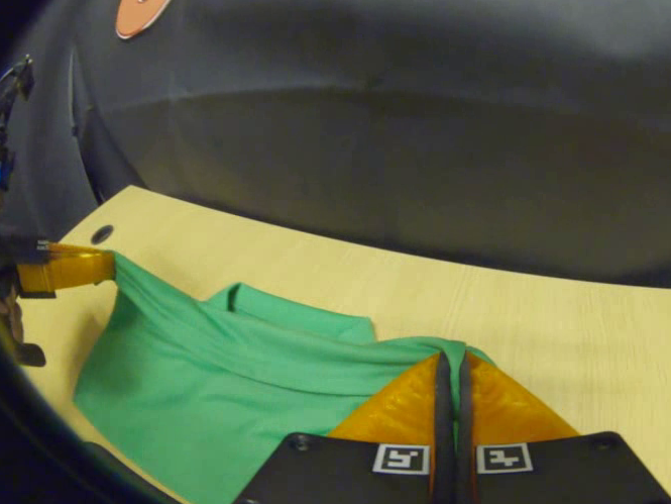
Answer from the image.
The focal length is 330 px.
Q: distance camera the surface at (258, 228)
(in cm)
A: 42
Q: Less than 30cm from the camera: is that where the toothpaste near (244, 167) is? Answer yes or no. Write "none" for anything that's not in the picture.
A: none
Q: At which pixel can you see the shirt, and how far away, in cm? Write "none" for anything that's not in the picture.
A: (207, 390), 23cm
